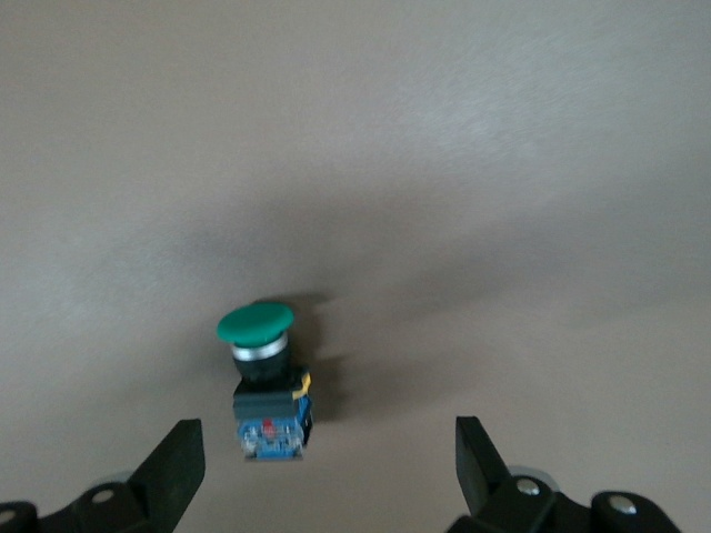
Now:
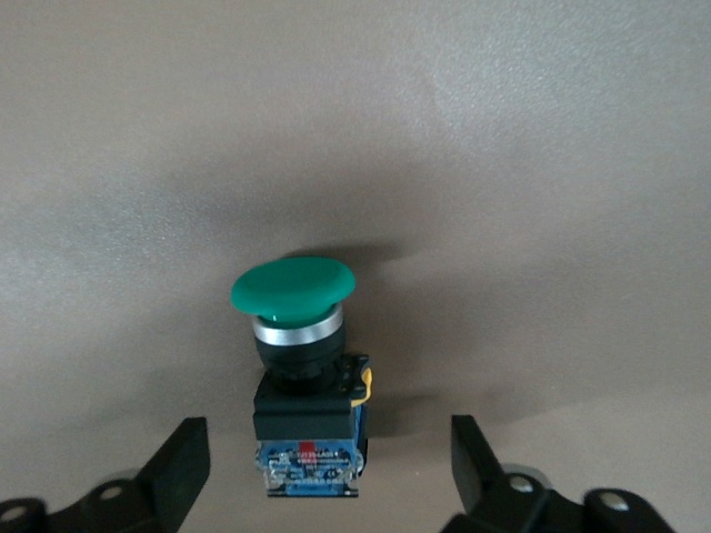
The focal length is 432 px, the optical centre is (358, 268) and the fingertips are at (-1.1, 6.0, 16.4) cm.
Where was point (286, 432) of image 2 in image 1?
[254, 415]
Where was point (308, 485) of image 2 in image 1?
[270, 452]
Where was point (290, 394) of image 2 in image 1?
[256, 391]
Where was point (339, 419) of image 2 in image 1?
[287, 406]
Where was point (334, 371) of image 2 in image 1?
[283, 375]
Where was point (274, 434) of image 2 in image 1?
[247, 416]
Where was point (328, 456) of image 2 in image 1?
[281, 431]
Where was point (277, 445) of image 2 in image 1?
[249, 424]
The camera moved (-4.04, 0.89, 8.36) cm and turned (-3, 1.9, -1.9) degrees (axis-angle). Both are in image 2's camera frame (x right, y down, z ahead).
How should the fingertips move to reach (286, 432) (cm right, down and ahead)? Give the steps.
Match in image 1: (254, 415)
Lens distortion: small
Corrected for the turn = (254, 415) rotated by (3, -1.9, 1.9) degrees = (236, 388)
Disparity in x = 236 - 286 = -50 px
Pixels from centre = 236 - 358 = -122 px
Depth = (focal length × move right - pixels from centre × move ahead) / disparity = (432 × (-4.04) - (-122) × 8.36) / (-50) = (-1745.28 - (-1019.92)) / (-50) = -725.36 / (-50) = 14.5 cm
Right of the camera = (x - centre x) × depth / focal length = (286 - 358) × 14.5 / 432 = -2.4 cm
Down from the camera = (y - centre y) × depth / focal length = (432 - 268) × 14.5 / 432 = 5.5 cm
Offset = (right, down, depth) - fingertips = (-2.4, 5.5, 14.5) - (-1.1, 6.0, 16.4) = (-1.3, -0.5, -1.9) cm
Is that point where the fingertips would close? yes
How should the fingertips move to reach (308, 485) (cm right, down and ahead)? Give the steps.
Match in image 1: (270, 452)
Lens distortion: small
Corrected for the turn = (270, 452) rotated by (3, -1.9, 1.9) degrees = (251, 424)
Disparity in y = 424 - 485 = -61 px
Pixels from centre = 424 - 268 = 156 px
Depth = (focal length × move down - pixels from centre × move ahead) / disparity = (432 × 0.89 - 156 × 8.36) / (-61) = (384.48 - 1304.16) / (-61) = -919.68 / (-61) = 15.1 cm
Right of the camera = (x - centre x) × depth / focal length = (308 - 358) × 15.1 / 432 = -1.7 cm
Down from the camera = (y - centre y) × depth / focal length = (485 - 268) × 15.1 / 432 = 7.6 cm
Offset = (right, down, depth) - fingertips = (-1.7, 7.6, 15.1) - (-1.1, 6.0, 16.4) = (-0.6, 1.6, -1.3) cm
Is that point where the fingertips would close? maybe
